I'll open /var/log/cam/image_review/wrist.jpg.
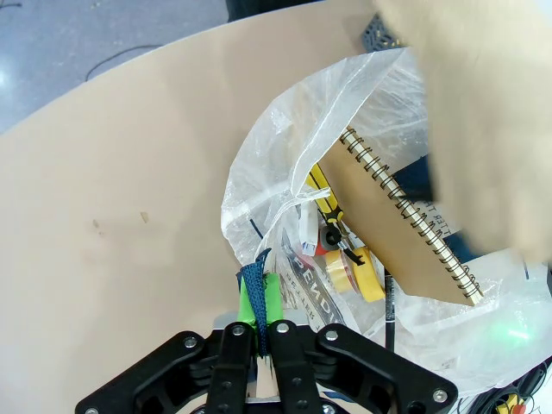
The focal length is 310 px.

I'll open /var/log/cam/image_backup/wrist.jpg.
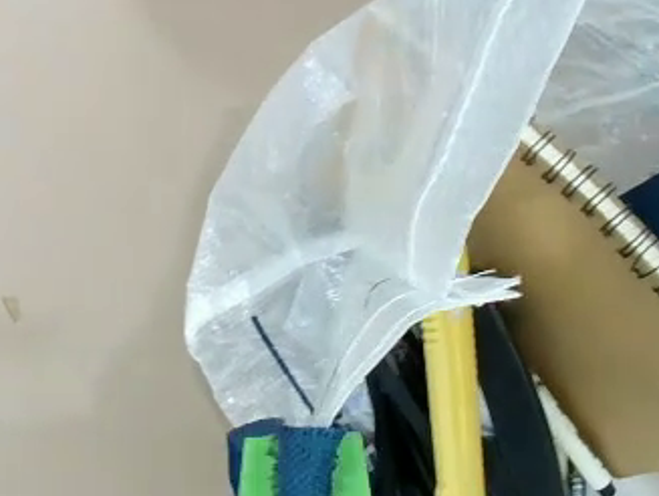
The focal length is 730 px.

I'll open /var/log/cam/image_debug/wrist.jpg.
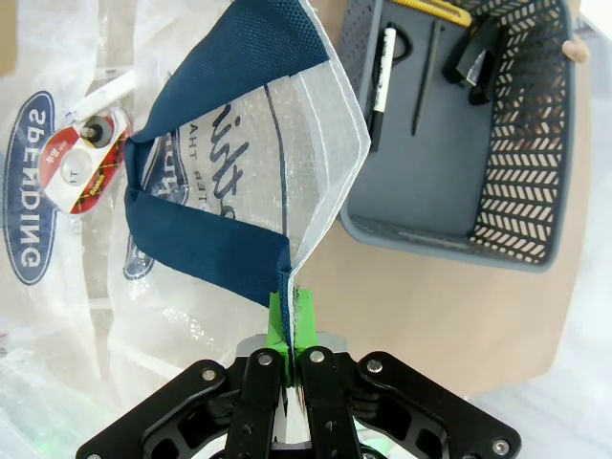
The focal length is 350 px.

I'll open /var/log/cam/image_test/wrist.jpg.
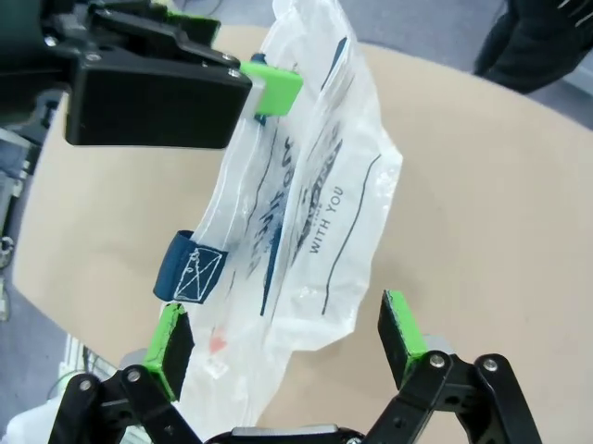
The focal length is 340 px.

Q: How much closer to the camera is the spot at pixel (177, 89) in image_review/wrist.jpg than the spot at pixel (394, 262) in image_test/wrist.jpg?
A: 7.2 cm
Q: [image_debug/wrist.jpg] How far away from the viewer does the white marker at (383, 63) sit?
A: around 32.7 cm
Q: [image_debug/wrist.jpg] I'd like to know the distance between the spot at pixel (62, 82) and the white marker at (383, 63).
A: around 34.3 cm
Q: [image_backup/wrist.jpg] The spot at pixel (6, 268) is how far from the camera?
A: around 32.6 cm
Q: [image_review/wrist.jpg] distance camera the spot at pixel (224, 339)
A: around 9.9 cm
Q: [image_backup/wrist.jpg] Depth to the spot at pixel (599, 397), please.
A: around 22.8 cm
